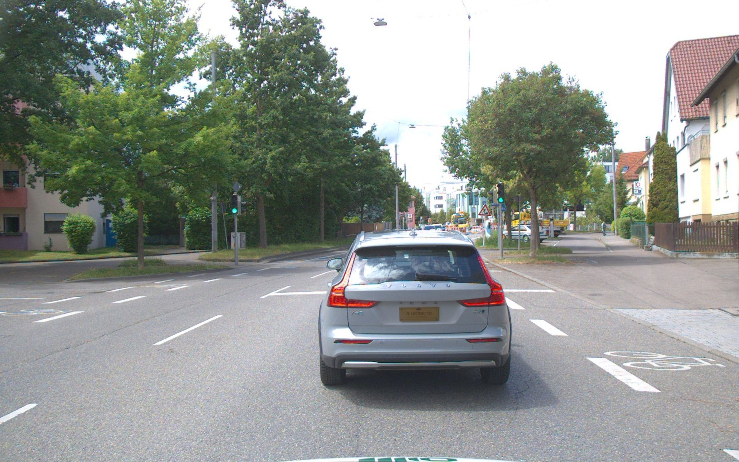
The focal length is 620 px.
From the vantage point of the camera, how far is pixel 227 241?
4456cm

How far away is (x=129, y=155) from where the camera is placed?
27.7m

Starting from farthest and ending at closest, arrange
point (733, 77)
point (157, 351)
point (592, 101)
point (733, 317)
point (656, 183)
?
1. point (656, 183)
2. point (733, 77)
3. point (592, 101)
4. point (733, 317)
5. point (157, 351)

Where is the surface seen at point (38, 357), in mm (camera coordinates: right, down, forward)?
(-4521, 1665, 8330)

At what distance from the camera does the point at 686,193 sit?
36310 mm

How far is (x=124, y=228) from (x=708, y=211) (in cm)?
3337

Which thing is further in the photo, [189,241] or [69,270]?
[189,241]

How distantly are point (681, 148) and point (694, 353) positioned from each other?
1322 inches

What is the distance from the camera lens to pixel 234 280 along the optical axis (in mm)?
21117

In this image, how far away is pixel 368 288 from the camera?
5.36 m

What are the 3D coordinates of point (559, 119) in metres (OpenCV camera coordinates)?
(6.60, -3.71, 22.37)

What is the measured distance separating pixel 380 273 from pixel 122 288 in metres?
15.3

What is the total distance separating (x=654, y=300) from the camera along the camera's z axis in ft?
41.9

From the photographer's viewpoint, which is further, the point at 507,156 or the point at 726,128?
the point at 726,128

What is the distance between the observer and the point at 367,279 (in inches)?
212

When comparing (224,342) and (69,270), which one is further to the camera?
(69,270)

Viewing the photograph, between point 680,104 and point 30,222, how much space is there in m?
42.0

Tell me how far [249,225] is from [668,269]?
32734 mm

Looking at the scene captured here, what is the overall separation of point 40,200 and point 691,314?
39423 mm

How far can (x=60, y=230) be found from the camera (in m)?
40.0

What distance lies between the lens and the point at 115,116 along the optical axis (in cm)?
2276

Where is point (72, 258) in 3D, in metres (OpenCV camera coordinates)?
(-17.45, 1.70, 35.73)

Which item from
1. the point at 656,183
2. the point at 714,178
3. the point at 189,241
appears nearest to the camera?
the point at 714,178
